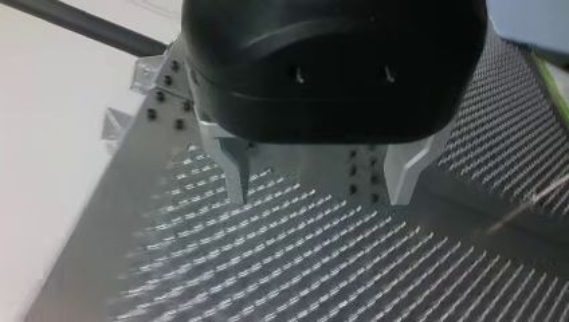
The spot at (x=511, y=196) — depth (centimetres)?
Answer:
The spot at (x=511, y=196) sits about 62.0 cm away.
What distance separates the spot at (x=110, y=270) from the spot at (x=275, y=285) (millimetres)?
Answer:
Close to 137 mm.
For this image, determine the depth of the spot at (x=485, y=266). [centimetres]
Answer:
The spot at (x=485, y=266) sits about 49.8 cm away.
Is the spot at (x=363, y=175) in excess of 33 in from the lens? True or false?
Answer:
false
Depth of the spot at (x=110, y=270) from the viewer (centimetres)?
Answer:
Depth: 31.5 cm.
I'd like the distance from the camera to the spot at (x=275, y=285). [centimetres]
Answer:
The depth is 36.5 cm.
